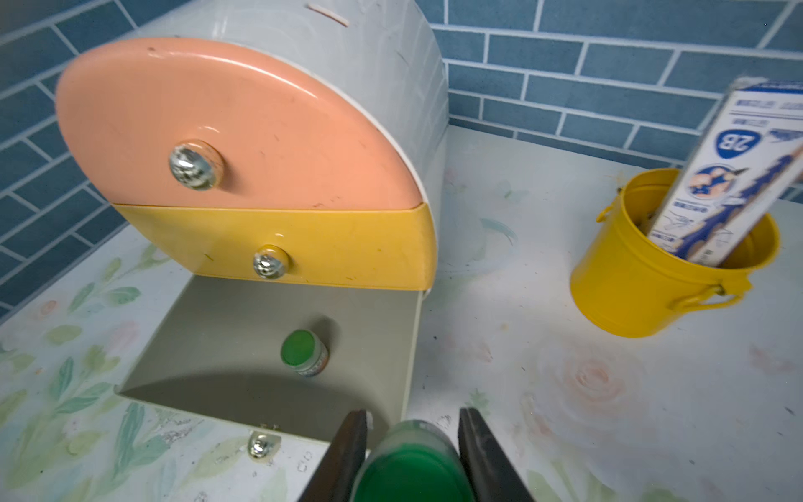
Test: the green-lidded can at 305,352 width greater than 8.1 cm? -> no
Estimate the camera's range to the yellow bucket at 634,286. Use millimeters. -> 231 mm or so.
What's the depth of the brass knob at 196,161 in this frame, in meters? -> Close to 0.131 m.
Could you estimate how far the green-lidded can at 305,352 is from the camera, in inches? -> Roughly 10.0 in.
